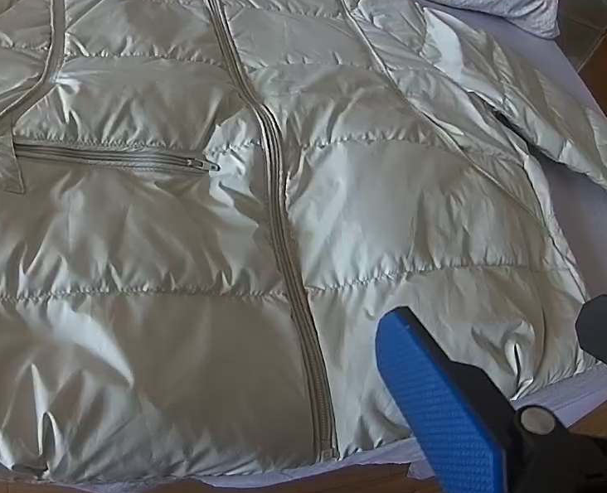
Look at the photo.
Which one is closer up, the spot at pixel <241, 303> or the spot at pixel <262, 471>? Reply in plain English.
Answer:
Should be the spot at pixel <262, 471>.
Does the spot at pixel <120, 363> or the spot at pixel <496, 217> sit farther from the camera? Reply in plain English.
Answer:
It would be the spot at pixel <496, 217>.
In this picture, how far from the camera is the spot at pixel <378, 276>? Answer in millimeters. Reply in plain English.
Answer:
It's roughly 308 mm from the lens.
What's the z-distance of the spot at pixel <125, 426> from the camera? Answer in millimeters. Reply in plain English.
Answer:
Somewhere near 197 mm.
